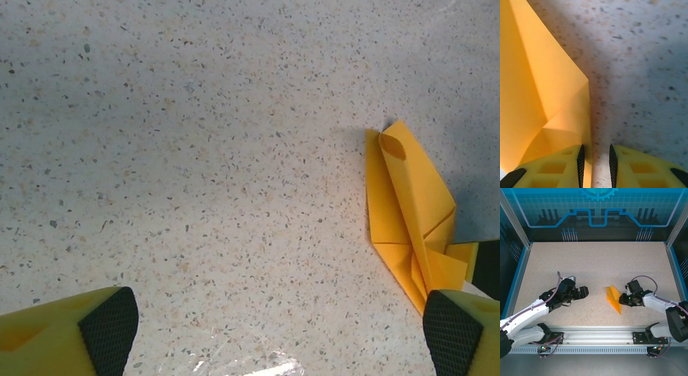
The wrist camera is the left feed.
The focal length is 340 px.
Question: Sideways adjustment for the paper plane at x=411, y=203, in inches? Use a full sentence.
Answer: The side offset from the fingertips to the paper plane at x=411, y=203 works out to 4.5in to the right.

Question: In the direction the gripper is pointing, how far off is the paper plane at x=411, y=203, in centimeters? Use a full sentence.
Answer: The remaining forward travel before the fingers are even with the paper plane at x=411, y=203 is 18.6cm.

